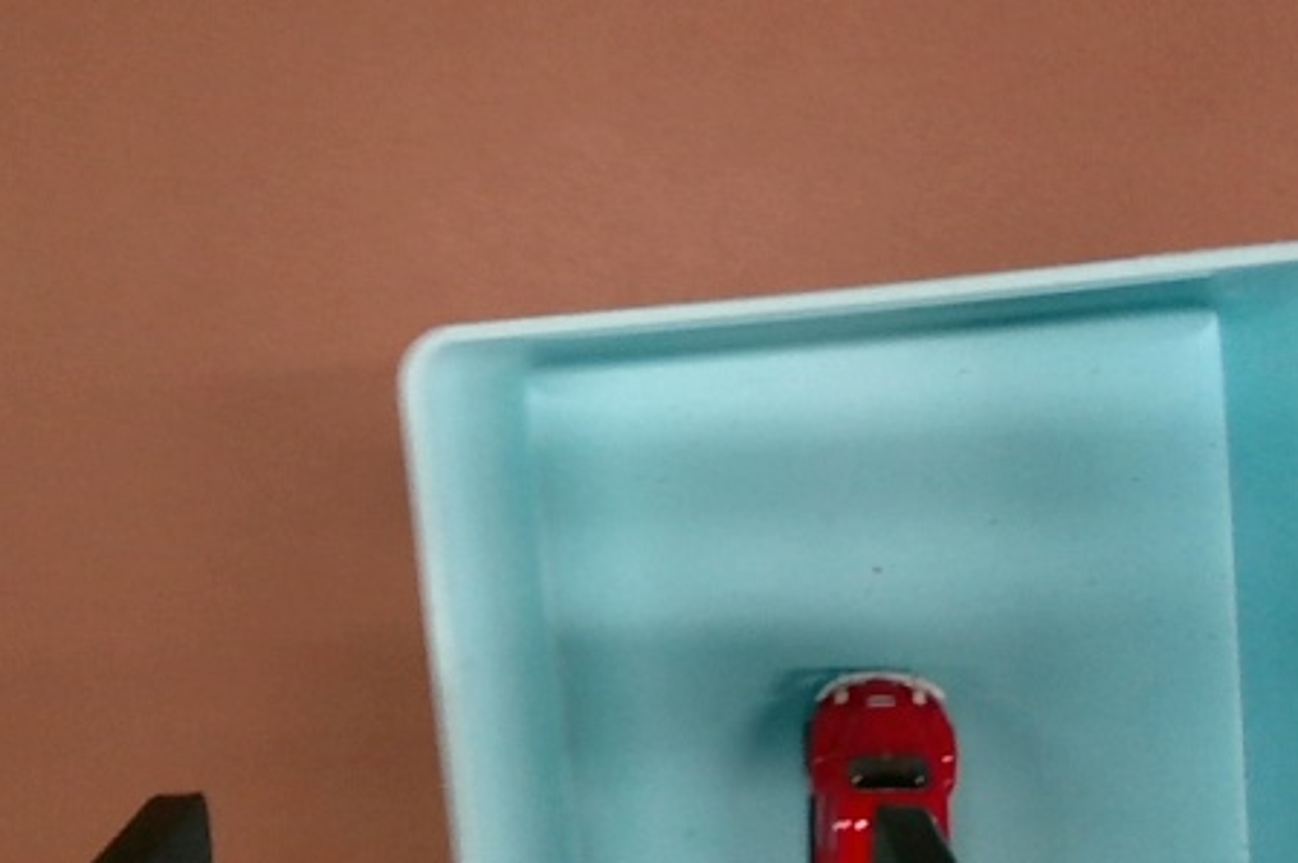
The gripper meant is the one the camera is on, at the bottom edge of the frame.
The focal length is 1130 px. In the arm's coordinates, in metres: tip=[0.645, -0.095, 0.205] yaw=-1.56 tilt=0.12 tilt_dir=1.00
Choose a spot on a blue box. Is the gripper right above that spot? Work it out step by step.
Blue box: pixel (473, 682)
Where the gripper would land: (648, 573)
Offset right in the picture ≈ -0.040 m
Offset up in the picture ≈ -0.013 m
Picture right, in the arm's axes = (cos(yaw), sin(yaw)) = (cos(-1.56), sin(-1.56)) = (0.011, -1.000)
Picture up, in the arm's axes = (-sin(yaw), cos(yaw)) = (1.000, 0.011)
Move = offset right × picture right + offset up × picture up = -0.040 × (0.011, -1.000) + (-0.013) × (1.000, 0.011) = (-0.013, 0.040) m
Target = tip + move = (0.645, -0.095) + (-0.013, 0.040) = (0.632, -0.055) m
Distance to move = √((-0.013)² + 0.040²) = 0.042 m
Lined up (within 0.02 m)? 0.042 ≥ 0.02, so no
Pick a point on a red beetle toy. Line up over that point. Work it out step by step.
Red beetle toy: pixel (859, 765)
Where the gripper would land: (648, 573)
Offset right in the picture ≈ 0.063 m
Offset up in the picture ≈ -0.050 m
Picture right, in the arm's axes = (cos(yaw), sin(yaw)) = (cos(-1.56), sin(-1.56)) = (0.011, -1.000)
Picture up, in the arm's axes = (-sin(yaw), cos(yaw)) = (1.000, 0.011)
Move = offset right × picture right + offset up × picture up = 0.063 × (0.011, -1.000) + (-0.050) × (1.000, 0.011) = (-0.049, -0.064) m
Target = tip + move = (0.645, -0.095) + (-0.049, -0.064) = (0.596, -0.159) m
Distance to move = √((-0.049)² + (-0.064)²) = 0.081 m
Lined up to begin with (within 0.02 m)? 0.081 ≥ 0.02, so no
